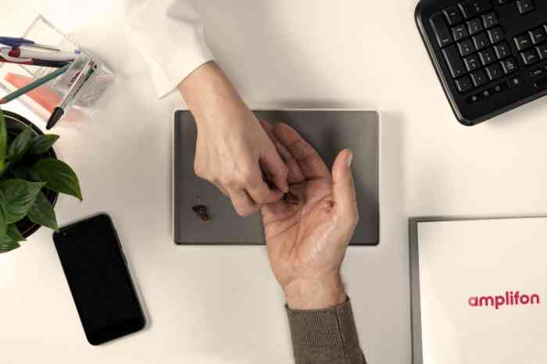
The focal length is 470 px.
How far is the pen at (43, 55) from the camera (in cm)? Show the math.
Edges: (2, 52), (76, 57)
Actual size parallel to the image plane: about 9.0 cm
Size in the image = sqrt((76 - 2)^2 + (57 - 52)^2) = 74 px
Depth = focal length * actual size / size in the image = 470 * 9.0 / 74 = 57.2 cm
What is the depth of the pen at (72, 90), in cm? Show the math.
Edges: (94, 61), (45, 127)
Actual size parallel to the image plane: about 10.2 cm
Size in the image = sqrt((94 - 45)^2 + (127 - 61)^2) = 82 px
Depth = focal length * actual size / size in the image = 470 * 10.2 / 82 = 58.5 cm
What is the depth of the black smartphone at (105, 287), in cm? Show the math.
Edges: (80, 219), (120, 337)
Actual size parallel to the image plane: about 17.7 cm
Size in the image = sqrt((120 - 80)^2 + (337 - 219)^2) = 125 px
Depth = focal length * actual size / size in the image = 470 * 17.7 / 125 = 66.6 cm
